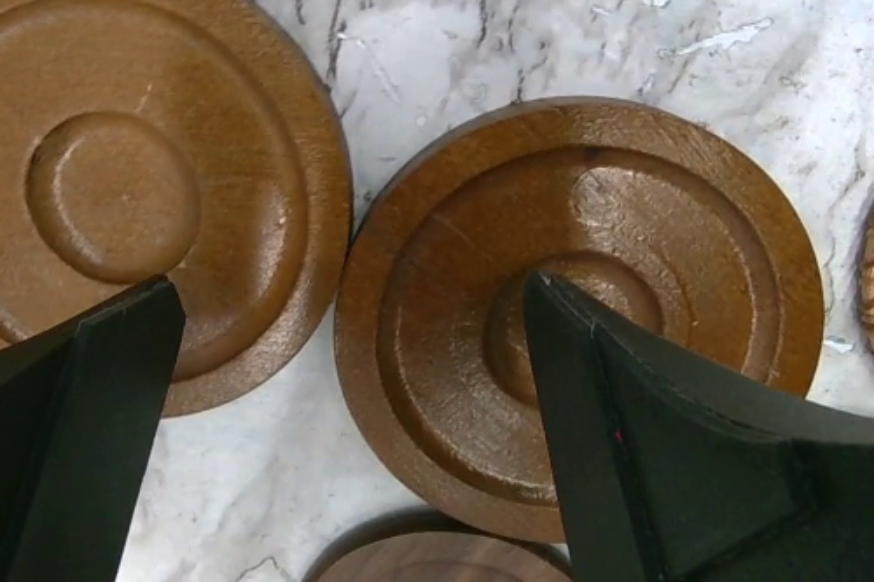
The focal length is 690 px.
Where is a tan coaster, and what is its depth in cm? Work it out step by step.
Pixel: (612, 194)
Edges: (359, 424), (768, 178)
Size in the image = sqrt((768 - 359)^2 + (424 - 178)^2) = 477 px
Real size: about 10.7 cm
Depth = focal length * real size / size in the image = 690 * 10.7 / 477 = 15.5 cm
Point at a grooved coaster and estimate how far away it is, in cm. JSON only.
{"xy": [100, 124], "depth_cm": 15.2}
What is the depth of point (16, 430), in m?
0.083
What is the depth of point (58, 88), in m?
0.149
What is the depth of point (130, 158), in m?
0.154
